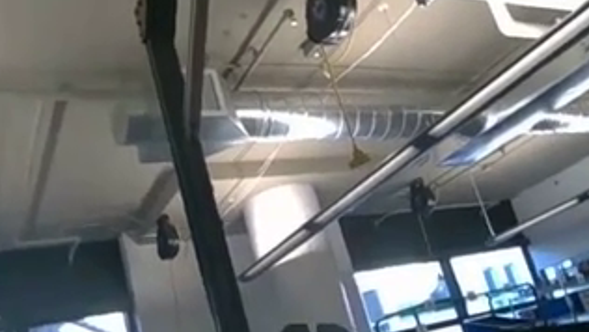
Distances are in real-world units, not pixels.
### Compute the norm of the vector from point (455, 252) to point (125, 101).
Roughly 3.42 m

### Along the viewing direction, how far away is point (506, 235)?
Roughly 5.66 m

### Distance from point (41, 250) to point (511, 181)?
Roughly 4.08 m

